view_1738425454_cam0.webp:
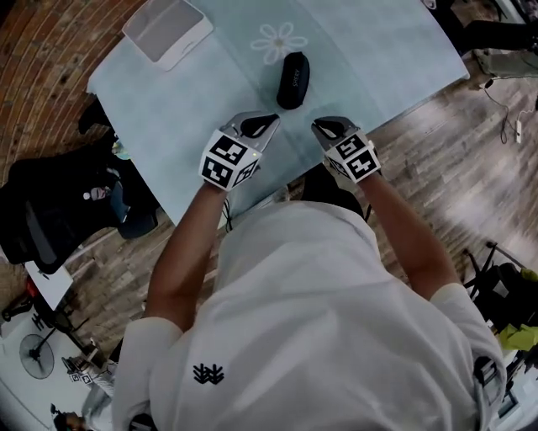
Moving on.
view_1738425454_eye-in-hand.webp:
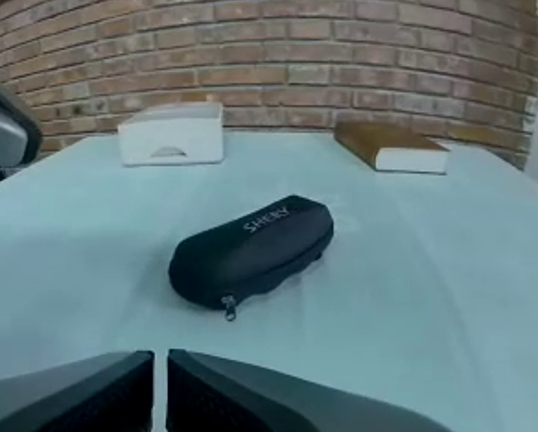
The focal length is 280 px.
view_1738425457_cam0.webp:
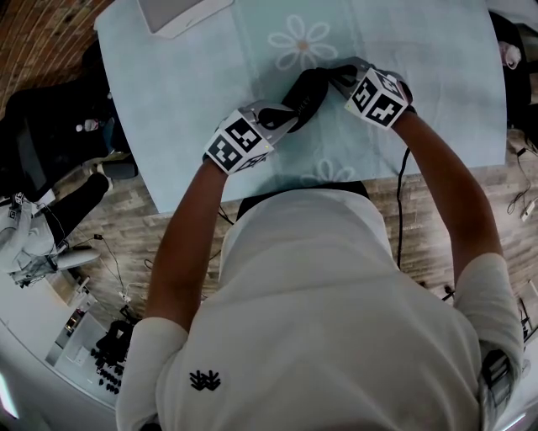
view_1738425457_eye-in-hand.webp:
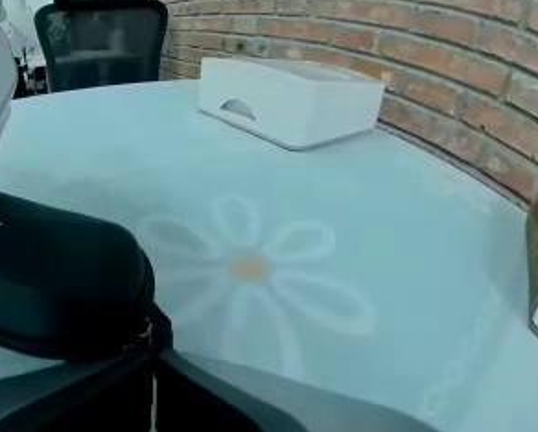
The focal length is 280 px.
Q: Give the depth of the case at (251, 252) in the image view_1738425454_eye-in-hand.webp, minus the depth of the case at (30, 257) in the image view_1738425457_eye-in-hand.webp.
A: 13 cm
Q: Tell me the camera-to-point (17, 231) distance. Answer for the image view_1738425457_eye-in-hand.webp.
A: 8 cm
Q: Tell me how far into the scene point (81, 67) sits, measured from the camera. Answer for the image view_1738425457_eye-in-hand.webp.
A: 80 cm
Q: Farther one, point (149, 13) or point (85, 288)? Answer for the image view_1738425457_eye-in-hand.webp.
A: point (149, 13)
